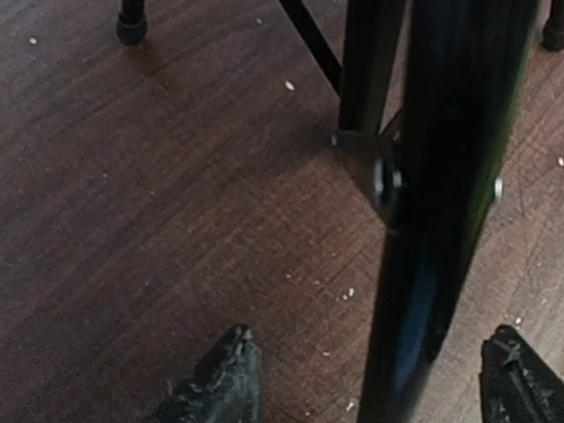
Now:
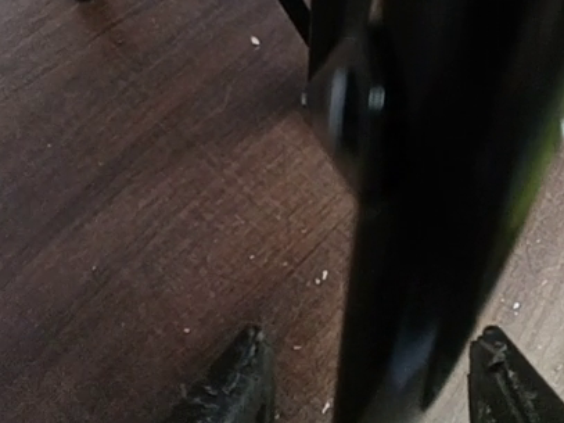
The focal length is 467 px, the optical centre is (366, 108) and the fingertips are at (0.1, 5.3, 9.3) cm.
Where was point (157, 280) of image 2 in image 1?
[204, 295]
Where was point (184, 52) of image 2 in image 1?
[227, 94]
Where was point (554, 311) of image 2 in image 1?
[553, 326]
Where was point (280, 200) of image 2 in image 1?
[313, 227]
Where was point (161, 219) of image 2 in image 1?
[208, 243]
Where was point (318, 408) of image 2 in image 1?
[343, 407]
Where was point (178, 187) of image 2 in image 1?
[222, 215]
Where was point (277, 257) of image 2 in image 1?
[310, 276]
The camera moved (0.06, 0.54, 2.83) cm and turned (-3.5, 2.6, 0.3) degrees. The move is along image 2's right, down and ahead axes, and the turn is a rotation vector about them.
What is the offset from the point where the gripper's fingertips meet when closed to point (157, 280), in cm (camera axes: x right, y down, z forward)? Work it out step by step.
In image 1: (204, 295)
Lens distortion: too large to triangulate
Depth by eye ≈ 15.3 cm
Right of the camera ≈ -7.8 cm
Down from the camera ≈ 6.4 cm
From the fingertips = (right, down, depth) - fingertips = (-7.8, 6.4, 15.3) - (0.1, 5.3, 9.3) = (-7.9, 1.1, 6.0) cm
Between the fingers? no
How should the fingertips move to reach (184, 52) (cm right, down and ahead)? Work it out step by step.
In image 1: (227, 94)
Lens distortion: too large to triangulate
Depth by eye ≈ 20.8 cm
Right of the camera ≈ -8.6 cm
Down from the camera ≈ -2.7 cm
From the fingertips = (right, down, depth) - fingertips = (-8.6, -2.7, 20.8) - (0.1, 5.3, 9.3) = (-8.7, -8.0, 11.5) cm
Between the fingers? no
